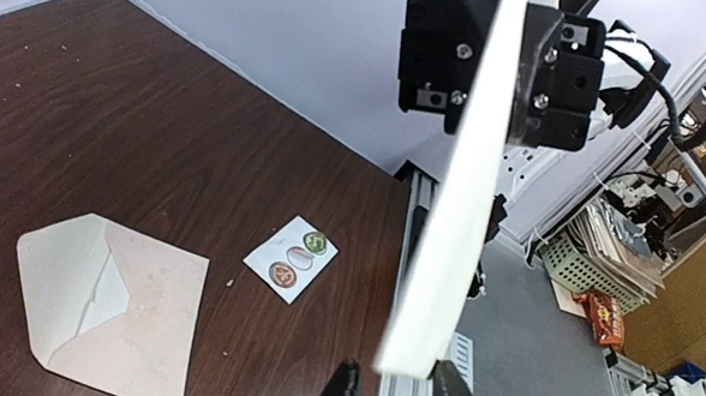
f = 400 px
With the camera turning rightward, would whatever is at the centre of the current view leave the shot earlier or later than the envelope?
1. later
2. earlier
1. later
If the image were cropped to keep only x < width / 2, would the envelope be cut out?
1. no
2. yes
1. no
